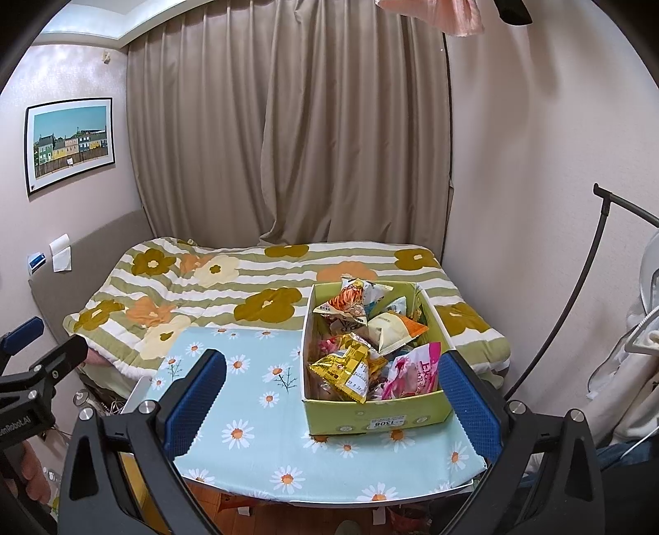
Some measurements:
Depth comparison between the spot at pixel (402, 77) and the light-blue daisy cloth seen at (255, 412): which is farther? The spot at pixel (402, 77)
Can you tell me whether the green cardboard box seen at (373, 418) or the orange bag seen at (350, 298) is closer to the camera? The green cardboard box
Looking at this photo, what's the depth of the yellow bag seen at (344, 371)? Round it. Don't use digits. Thirteen inches
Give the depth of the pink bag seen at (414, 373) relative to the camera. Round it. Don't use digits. Fourteen inches
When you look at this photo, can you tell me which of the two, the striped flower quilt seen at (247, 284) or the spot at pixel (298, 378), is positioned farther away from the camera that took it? The striped flower quilt seen at (247, 284)
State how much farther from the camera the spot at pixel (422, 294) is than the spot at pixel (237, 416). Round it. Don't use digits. Five inches
